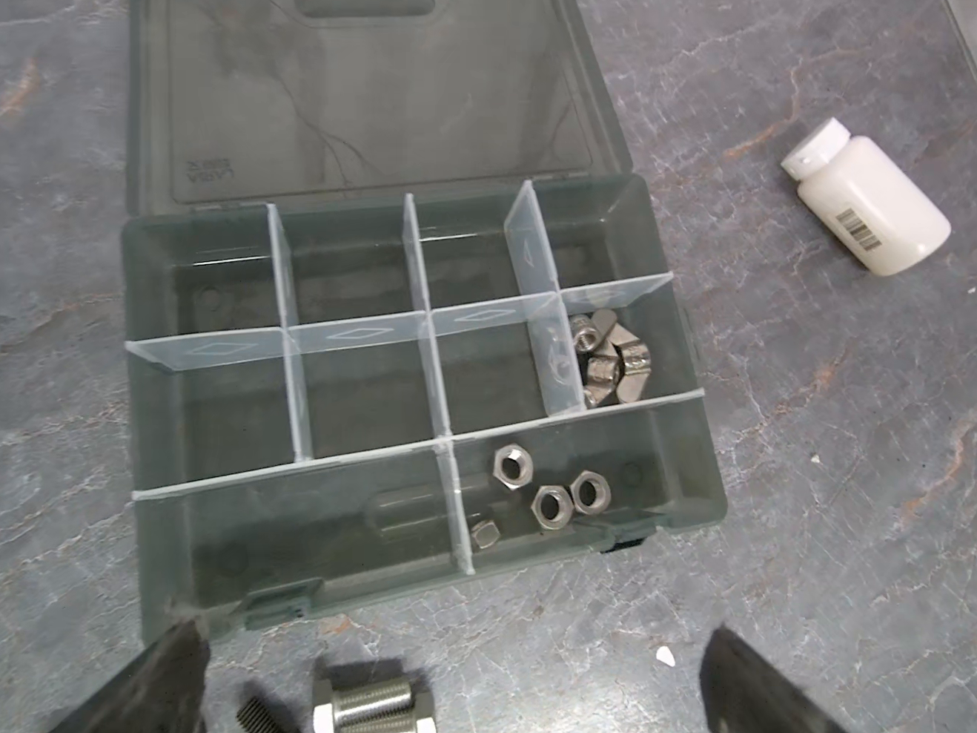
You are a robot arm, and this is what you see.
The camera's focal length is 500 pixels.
Taking the open organizer box seen at x=263, y=543 as the fixed target, in which direction, right or left, must the white bottle travel within the frame? Left
Vertically in the frame, which direction is the white bottle from the open organizer box seen at x=263, y=543: down or up? Up
Moving the silver hex nuts seen at x=549, y=496 toward the white bottle: up or down, as seen in the picture? Up
Direction check: does moving the wing nuts seen at x=605, y=362 to the white bottle mean going left or right in the image? Right
Pretend the robot grabs the silver hex nuts seen at x=549, y=496 and brings it to the white bottle. Does the gripper carry it left or right in the frame? Right
The open organizer box seen at x=263, y=543 stays where it is. Does the wing nuts seen at x=605, y=362 need to move up or down in the image to get there? Down
